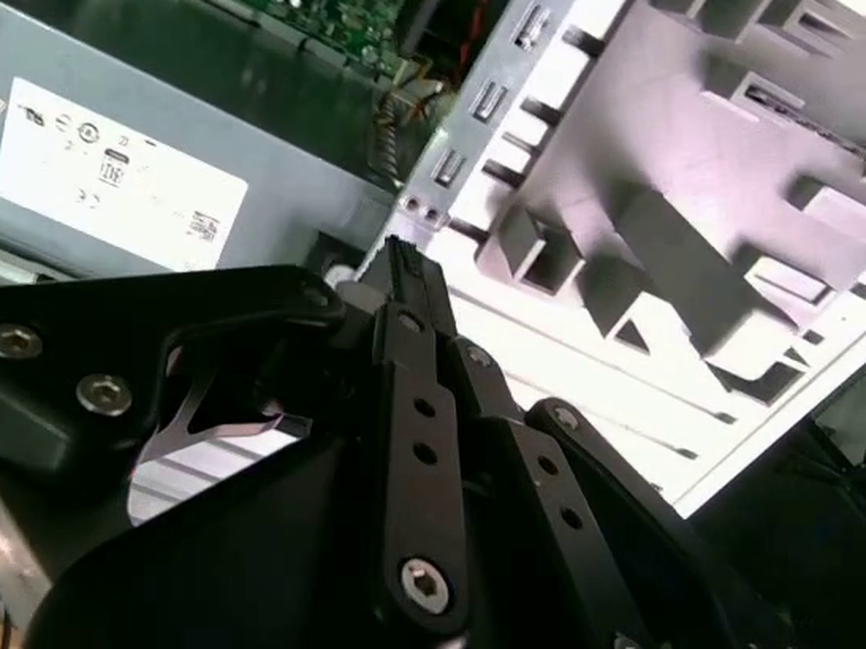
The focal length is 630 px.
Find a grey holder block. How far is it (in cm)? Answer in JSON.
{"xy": [736, 330], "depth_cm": 24.2}
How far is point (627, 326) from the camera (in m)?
0.387
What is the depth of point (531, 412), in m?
0.123
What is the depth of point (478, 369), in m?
0.123
